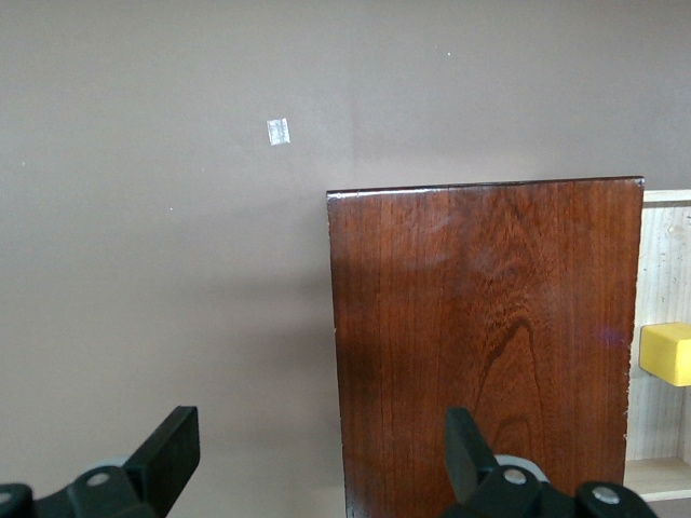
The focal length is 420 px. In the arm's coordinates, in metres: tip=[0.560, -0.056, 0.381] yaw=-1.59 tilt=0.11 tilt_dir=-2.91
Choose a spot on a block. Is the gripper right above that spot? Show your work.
Block: pixel (665, 342)
Spot straight below the gripper: (330, 297)
Offset right in the image: about 0.339 m
Offset up in the image: about -0.073 m
Image right, in the arm's axes = (cos(yaw), sin(yaw)) = (cos(-1.59), sin(-1.59)) = (-0.019, -1.000)
Image up, in the arm's axes = (-sin(yaw), cos(yaw)) = (1.000, -0.019)
Move = offset right * image right + offset up * image up = 0.339 * (-0.019, -1.000) + (-0.073) * (1.000, -0.019) = (-0.079, -0.338) m
New position = tip + move = (0.560, -0.056) + (-0.079, -0.338) = (0.481, -0.394) m
Distance to move = sqrt((-0.079)^2 + (-0.338)^2) = 0.347 m
Lined up (within 0.02 m)? 0.347 >= 0.02, so no
